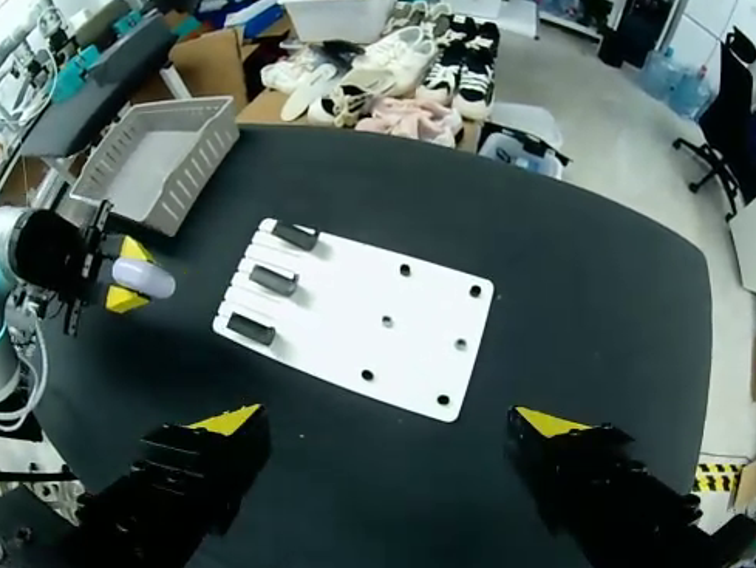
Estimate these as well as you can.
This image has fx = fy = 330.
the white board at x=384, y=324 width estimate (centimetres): 15.9
